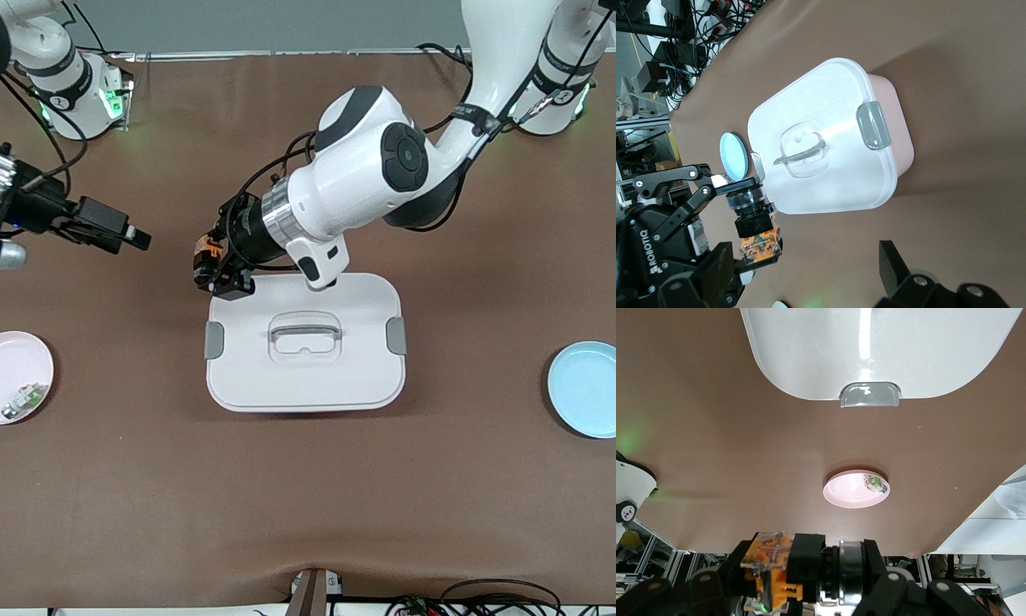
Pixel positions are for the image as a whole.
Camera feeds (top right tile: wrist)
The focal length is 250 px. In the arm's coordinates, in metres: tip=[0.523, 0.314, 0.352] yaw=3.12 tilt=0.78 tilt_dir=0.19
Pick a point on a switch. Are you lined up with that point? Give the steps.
Switch: pixel (758, 235)
Spot straight below the gripper: (961, 148)
Offset right in the image ≈ -0.074 m
Offset up in the image ≈ -0.030 m
Image right, in the arm's axes = (cos(yaw), sin(yaw)) = (cos(3.12), sin(3.12)) = (-1.000, 0.022)
Image up, in the arm's axes = (-sin(yaw), cos(yaw)) = (-0.022, -1.000)
Move = offset right · image right + offset up · image up = -0.074 · (-1.000, 0.022) + (-0.030) · (-0.022, -1.000) = (0.075, 0.028) m
Goal = tip + move = (0.523, 0.314) + (0.075, 0.028) = (0.598, 0.342) m
Distance to move = √(0.075² + 0.028²) = 0.080 m
Lined up (within 0.02 m)? 0.080 ≥ 0.02, so no
